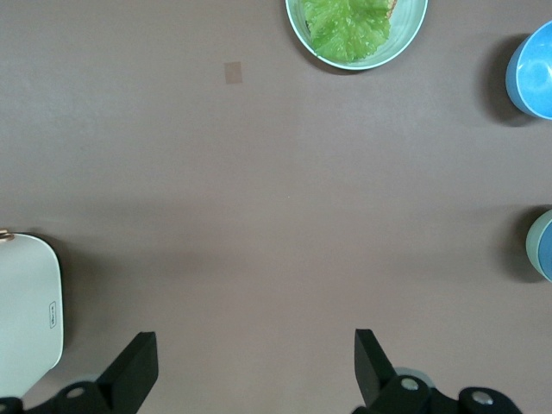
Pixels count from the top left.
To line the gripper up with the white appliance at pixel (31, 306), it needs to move 0.33 metres to the left.
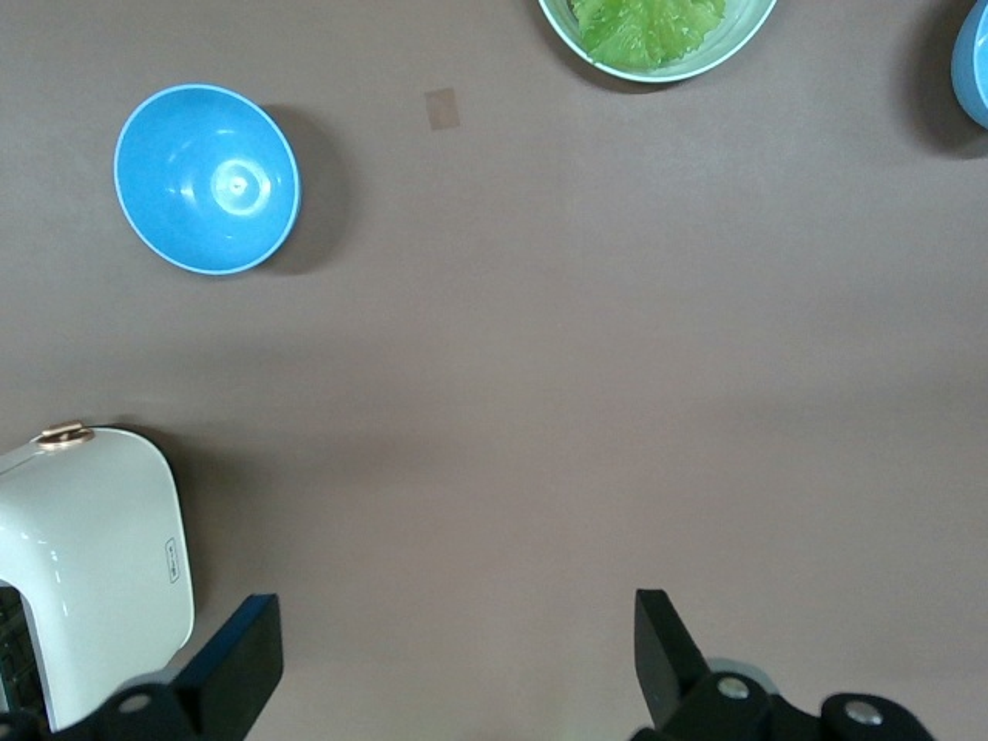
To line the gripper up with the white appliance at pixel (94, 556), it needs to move 0.29 metres to the left.
